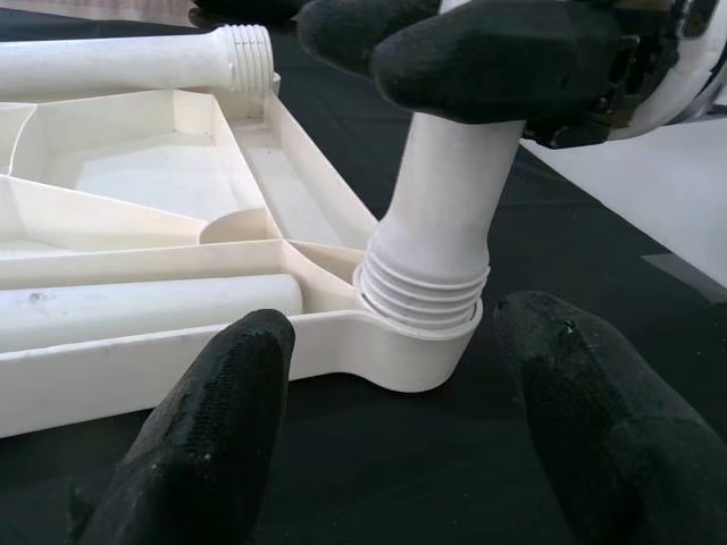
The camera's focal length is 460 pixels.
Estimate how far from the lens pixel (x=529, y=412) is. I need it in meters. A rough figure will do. 0.08 m.
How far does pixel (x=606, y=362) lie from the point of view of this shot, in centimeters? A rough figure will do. 7 cm.
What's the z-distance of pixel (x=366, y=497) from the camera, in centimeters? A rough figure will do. 16 cm.
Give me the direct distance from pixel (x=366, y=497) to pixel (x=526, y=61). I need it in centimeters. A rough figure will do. 14 cm.
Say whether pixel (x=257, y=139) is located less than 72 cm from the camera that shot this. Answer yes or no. Yes.
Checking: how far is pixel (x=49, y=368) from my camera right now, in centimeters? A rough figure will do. 15 cm.
